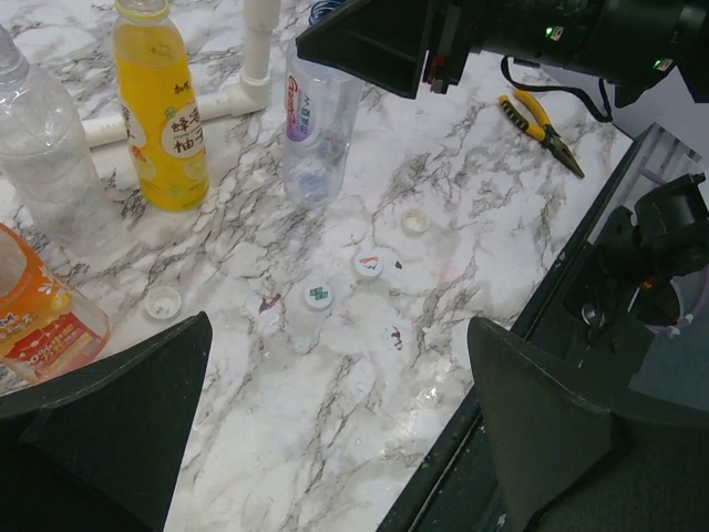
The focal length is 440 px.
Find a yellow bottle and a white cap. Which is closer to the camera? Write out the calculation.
Yellow bottle: at (158, 104), depth ≈ 31.7 cm
White cap: at (163, 299), depth ≈ 40.3 cm
Depths: 31.7 < 40.3
Answer: yellow bottle
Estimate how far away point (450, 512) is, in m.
0.390
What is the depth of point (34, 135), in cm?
27.1
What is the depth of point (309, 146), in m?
0.345
